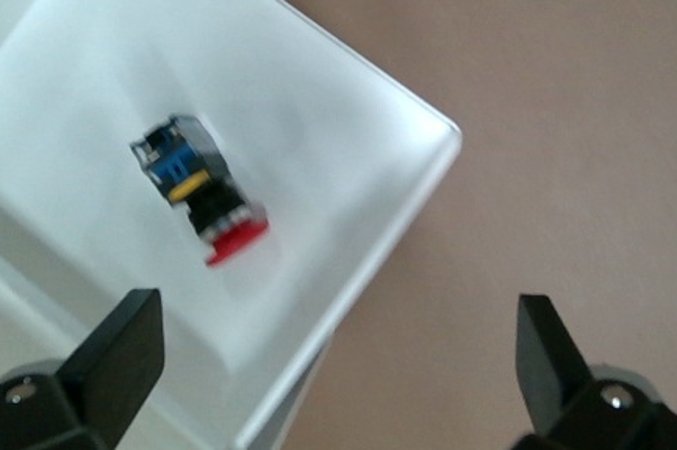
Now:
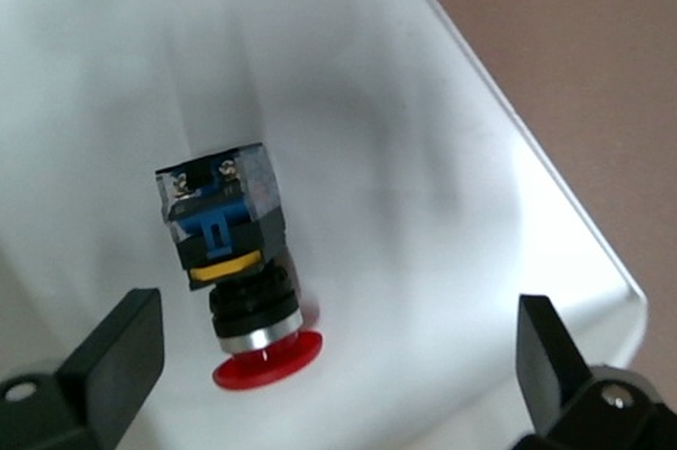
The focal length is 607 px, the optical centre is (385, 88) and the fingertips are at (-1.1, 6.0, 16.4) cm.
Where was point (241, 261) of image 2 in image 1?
[195, 178]
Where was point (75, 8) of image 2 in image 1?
[53, 74]
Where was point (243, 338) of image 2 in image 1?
[213, 227]
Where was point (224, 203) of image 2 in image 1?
[177, 150]
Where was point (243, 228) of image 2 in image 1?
[193, 163]
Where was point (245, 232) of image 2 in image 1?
[195, 165]
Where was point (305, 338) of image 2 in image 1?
[258, 222]
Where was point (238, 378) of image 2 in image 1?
[219, 257]
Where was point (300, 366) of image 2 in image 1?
[260, 235]
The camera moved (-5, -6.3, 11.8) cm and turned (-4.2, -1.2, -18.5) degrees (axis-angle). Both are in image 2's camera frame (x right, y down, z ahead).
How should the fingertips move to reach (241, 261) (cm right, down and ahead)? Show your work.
Match in image 1: (195, 178)
Lens distortion: small
Without the rotation = (195, 178) rotated by (4.2, 1.2, 18.5) degrees = (198, 71)
Disparity in y = 71 − 261 = -190 px
Pixels from centre = 71 − 88 = -17 px
Depth = (focal length × move down − pixels from centre × move ahead) ÷ disparity = (607 × (-6.3) − (-17) × 11.8) ÷ (-190) = (-3824.1 − (-200.6)) ÷ (-190) = -3623.5 ÷ (-190) = 19.1 cm
Right of the camera = (x − centre x) × depth ÷ focal length = (241 − 385) × 19.1 ÷ 607 = -4.5 cm
Down from the camera = (y − centre y) × depth ÷ focal length = (261 − 88) × 19.1 ÷ 607 = 5.4 cm
From the fingertips = (right, down, depth) − fingertips = (-4.5, 5.4, 19.1) − (-1.1, 6.0, 16.4) = (-3.4, -0.6, 2.7) cm
Is that point where the fingertips would close? no
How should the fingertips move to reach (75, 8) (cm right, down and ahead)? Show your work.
Match in image 1: (53, 74)
Lens distortion: small
Without the rotation = (53, 74) rotated by (4.2, 1.2, 18.5) degrees = (94, -72)
Disparity in y = -72 − 8 = -80 px
Pixels from centre = -72 − 88 = -160 px
Depth = (focal length × move down − pixels from centre × move ahead) ÷ disparity = (607 × (-6.3) − (-160) × 11.8) ÷ (-80) = (-3824.1 − (-1888)) ÷ (-80) = -1936.1 ÷ (-80) = 24.2 cm
Right of the camera = (x − centre x) × depth ÷ focal length = (75 − 385) × 24.2 ÷ 607 = -12.4 cm
Down from the camera = (y − centre y) × depth ÷ focal length = (8 − 88) × 24.2 ÷ 607 = -3.2 cm
From the fingertips = (right, down, depth) − fingertips = (-12.4, -3.2, 24.2) − (-1.1, 6.0, 16.4) = (-11.3, -9.2, 7.8) cm
Is that point where the fingertips would close? no
